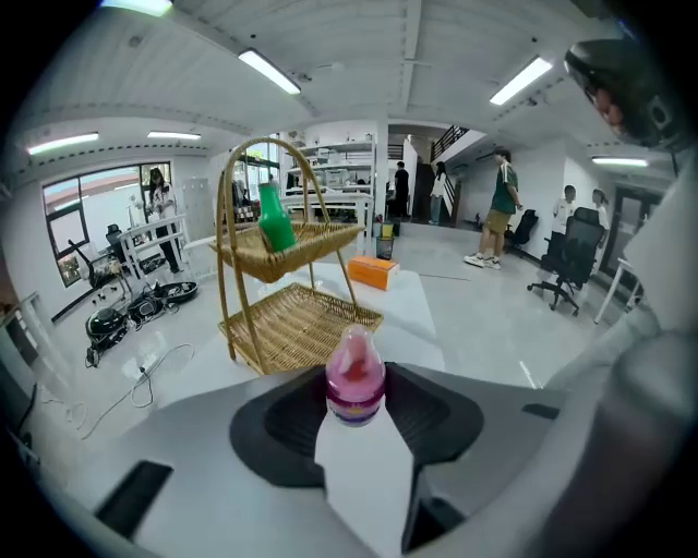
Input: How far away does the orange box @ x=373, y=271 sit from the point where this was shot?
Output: It's roughly 49.5cm from the lens.
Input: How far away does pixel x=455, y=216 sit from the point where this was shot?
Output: It's roughly 454.7cm from the lens.
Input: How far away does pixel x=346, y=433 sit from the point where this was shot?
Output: It's roughly 16.8cm from the lens.
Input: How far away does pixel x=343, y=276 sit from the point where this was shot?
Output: It's roughly 58.3cm from the lens.
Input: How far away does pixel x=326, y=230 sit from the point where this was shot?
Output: It's roughly 25.4cm from the lens.
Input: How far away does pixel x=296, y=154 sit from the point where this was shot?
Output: It's roughly 18.2cm from the lens.
